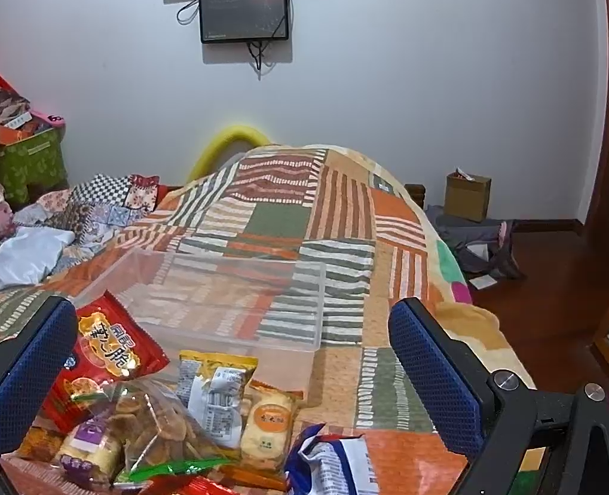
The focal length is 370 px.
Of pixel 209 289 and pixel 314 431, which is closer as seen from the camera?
pixel 314 431

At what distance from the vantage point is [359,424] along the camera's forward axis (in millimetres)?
302

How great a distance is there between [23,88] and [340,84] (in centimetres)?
174.9

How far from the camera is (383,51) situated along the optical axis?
1500 mm

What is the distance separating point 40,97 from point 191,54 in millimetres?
927

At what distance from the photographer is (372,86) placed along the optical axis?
1583 mm

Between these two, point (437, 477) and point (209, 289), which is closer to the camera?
point (437, 477)

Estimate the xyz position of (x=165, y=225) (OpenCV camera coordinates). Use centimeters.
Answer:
(-26.2, -4.0, 66.6)

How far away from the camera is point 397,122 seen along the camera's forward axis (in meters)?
1.67

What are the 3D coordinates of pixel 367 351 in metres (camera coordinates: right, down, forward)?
(0.073, 0.116, 0.401)

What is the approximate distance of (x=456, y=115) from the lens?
64.90 inches

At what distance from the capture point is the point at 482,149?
5.688 feet

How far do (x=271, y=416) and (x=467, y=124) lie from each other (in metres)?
1.79

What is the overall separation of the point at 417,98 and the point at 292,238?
1.31 m

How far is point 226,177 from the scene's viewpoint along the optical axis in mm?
823

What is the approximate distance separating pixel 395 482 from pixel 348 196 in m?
0.59

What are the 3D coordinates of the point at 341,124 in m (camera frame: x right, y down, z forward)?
(0.187, -0.570, 1.668)

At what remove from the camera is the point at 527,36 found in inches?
56.42

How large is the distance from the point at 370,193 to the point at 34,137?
1600 mm

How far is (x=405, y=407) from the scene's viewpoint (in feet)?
1.04

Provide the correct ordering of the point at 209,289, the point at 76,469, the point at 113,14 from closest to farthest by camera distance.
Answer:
the point at 76,469, the point at 209,289, the point at 113,14

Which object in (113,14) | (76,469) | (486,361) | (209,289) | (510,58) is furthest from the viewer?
(510,58)
